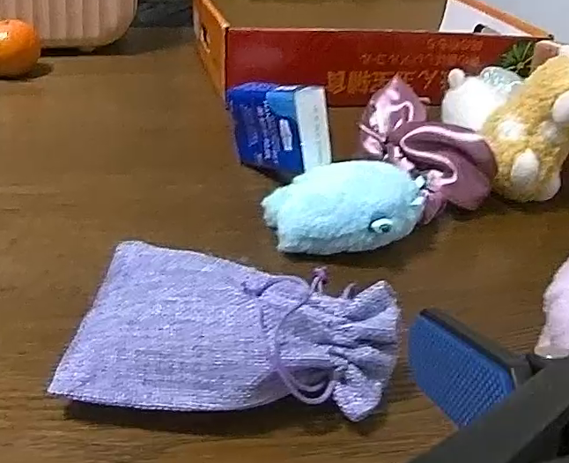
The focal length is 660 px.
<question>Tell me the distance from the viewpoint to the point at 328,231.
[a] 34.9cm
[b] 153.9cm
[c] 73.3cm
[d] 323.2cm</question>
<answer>[a] 34.9cm</answer>
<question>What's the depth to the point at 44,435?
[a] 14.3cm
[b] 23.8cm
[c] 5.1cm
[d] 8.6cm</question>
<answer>[b] 23.8cm</answer>
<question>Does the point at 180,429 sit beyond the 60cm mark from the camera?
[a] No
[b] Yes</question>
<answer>[a] No</answer>
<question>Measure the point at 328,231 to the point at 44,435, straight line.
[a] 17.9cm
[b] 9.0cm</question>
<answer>[a] 17.9cm</answer>
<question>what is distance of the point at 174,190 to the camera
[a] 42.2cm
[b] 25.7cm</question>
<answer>[a] 42.2cm</answer>
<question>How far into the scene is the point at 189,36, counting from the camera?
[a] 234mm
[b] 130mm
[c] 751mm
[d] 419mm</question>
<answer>[c] 751mm</answer>
